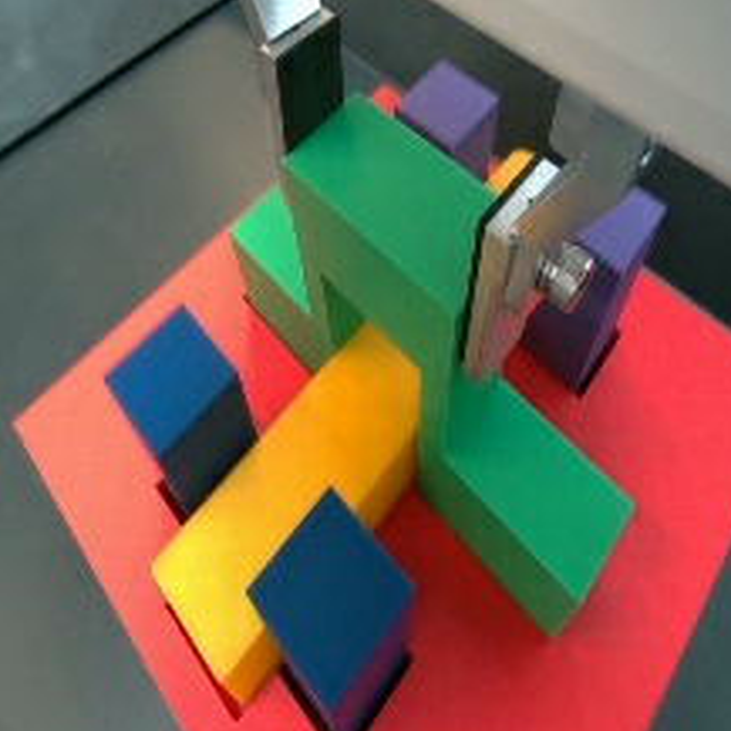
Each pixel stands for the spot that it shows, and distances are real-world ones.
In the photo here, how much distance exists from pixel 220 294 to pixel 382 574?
146mm

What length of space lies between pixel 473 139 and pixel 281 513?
12.9cm

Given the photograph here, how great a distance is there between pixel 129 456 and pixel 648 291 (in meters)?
0.228

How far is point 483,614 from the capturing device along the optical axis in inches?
7.01

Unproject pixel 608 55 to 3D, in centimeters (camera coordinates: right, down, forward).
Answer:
(3.1, -3.0, 6.7)

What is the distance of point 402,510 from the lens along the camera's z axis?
196 mm

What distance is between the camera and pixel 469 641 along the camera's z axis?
0.573 feet

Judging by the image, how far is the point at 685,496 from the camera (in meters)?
0.193

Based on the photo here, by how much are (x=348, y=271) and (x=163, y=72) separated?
0.332 m

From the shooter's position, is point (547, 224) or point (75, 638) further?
point (75, 638)

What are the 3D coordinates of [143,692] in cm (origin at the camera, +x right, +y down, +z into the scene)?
(-9.4, 10.4, 22.1)

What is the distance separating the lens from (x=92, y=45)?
15.47 inches

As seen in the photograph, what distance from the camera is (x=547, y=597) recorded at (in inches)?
6.33

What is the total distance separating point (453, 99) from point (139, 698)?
0.744 ft

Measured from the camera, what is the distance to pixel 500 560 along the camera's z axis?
174 millimetres

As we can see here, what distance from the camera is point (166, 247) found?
0.328m

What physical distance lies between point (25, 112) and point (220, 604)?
352 mm

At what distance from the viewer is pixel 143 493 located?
201 millimetres

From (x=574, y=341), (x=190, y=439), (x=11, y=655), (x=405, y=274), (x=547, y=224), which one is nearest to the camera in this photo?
(x=547, y=224)

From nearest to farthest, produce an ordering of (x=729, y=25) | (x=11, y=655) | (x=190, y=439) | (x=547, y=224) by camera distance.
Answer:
(x=729, y=25) < (x=547, y=224) < (x=190, y=439) < (x=11, y=655)

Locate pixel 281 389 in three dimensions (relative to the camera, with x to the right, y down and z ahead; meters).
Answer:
(-0.035, 0.007, 0.219)

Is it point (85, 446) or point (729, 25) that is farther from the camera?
point (85, 446)

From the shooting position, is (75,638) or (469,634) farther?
(75,638)
